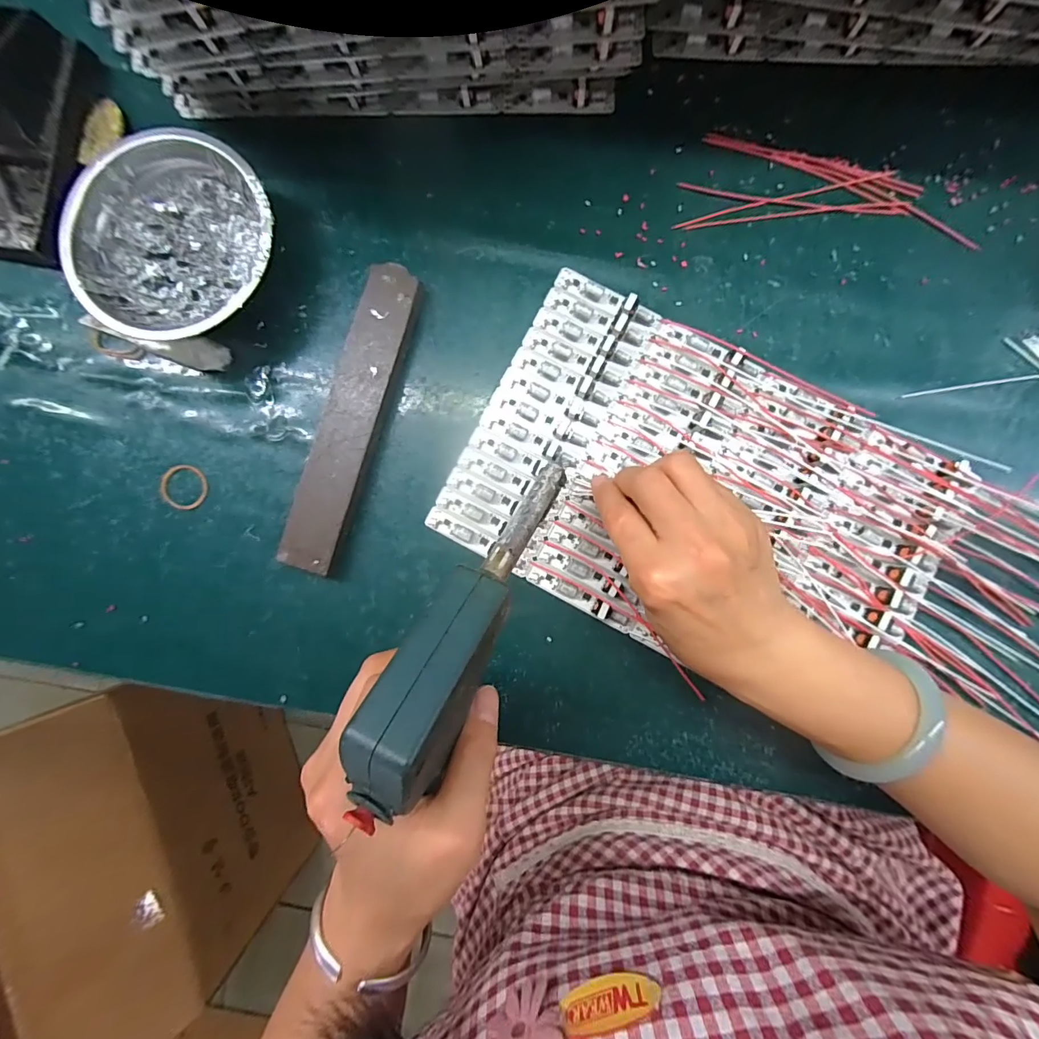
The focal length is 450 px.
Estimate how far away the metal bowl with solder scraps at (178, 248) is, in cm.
28.8
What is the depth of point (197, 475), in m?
0.305
